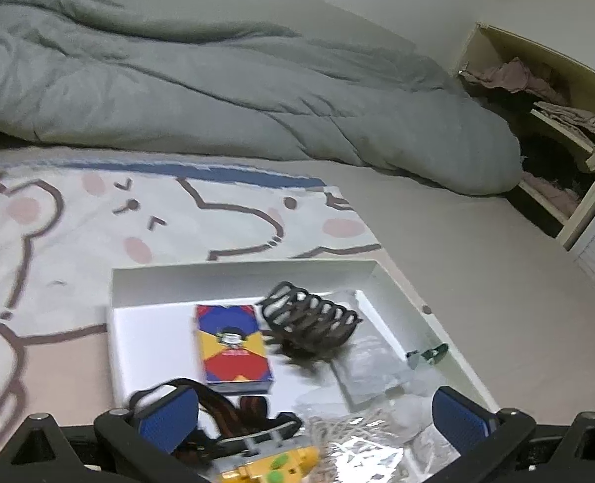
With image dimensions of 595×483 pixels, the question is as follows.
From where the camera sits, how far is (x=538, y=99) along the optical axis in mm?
1154

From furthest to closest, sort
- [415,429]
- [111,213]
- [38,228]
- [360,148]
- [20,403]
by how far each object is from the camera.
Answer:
[360,148] → [111,213] → [38,228] → [415,429] → [20,403]

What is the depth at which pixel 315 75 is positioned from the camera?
858 millimetres

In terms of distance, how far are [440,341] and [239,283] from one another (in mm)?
224

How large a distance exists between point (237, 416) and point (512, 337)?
0.493 metres

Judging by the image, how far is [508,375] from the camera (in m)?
0.445

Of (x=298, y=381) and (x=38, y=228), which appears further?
(x=38, y=228)

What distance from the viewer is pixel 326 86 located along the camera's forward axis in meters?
0.834

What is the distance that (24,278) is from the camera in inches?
12.24

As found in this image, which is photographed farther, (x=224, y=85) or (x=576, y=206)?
(x=576, y=206)

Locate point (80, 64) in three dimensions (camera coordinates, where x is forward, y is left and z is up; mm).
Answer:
(590, 432, 377)

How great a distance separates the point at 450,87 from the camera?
4.032ft

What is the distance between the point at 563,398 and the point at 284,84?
32.04 inches

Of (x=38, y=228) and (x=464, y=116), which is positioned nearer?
(x=38, y=228)

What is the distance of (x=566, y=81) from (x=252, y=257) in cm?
158.6

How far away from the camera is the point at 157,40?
799 millimetres

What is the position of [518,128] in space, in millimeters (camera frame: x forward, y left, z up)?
(1264, -876, 497)

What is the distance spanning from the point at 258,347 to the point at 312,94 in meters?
0.635

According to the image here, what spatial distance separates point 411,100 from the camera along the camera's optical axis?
1.029 meters

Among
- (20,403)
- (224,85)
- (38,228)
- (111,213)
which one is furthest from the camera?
(224,85)

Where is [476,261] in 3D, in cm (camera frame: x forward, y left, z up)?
(70.7, -37.1, -3.1)

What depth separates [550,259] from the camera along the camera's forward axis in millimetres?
894

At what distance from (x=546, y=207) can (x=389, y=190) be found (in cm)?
68.0
